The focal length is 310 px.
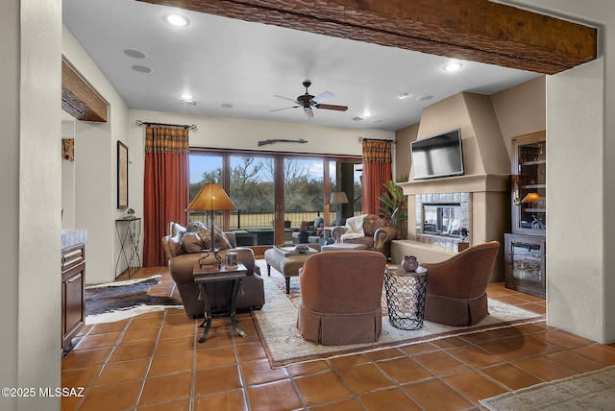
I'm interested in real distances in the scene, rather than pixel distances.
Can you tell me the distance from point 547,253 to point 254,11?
128 inches

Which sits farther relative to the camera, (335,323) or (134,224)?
(134,224)

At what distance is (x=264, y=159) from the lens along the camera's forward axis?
6.75 meters

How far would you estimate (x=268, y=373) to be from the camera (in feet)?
6.88

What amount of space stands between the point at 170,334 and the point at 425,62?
4145 mm

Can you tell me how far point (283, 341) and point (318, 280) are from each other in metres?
0.65

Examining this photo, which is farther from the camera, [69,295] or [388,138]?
[388,138]

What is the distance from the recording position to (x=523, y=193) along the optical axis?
4.34 m

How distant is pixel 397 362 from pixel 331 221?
5.15 meters

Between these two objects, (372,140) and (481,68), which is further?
(372,140)

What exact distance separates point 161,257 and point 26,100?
4.96 meters

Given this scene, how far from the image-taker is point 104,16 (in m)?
2.85

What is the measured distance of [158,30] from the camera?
10.1ft

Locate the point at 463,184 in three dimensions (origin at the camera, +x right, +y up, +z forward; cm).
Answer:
(249, 33, 491)

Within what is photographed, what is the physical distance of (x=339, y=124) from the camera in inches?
269

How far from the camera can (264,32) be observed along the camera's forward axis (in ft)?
10.2

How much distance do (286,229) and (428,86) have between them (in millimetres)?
3981

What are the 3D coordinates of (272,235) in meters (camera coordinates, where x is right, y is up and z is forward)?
(-0.78, -0.68, 6.86)

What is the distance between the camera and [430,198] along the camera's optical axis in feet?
18.7

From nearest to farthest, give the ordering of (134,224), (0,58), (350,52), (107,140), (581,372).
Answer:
(0,58)
(581,372)
(350,52)
(107,140)
(134,224)

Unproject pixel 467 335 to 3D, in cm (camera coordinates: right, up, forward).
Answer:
(139, -113, 267)

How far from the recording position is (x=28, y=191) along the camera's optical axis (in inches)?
51.5

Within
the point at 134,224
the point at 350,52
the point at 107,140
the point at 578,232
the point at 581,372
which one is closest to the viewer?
the point at 581,372
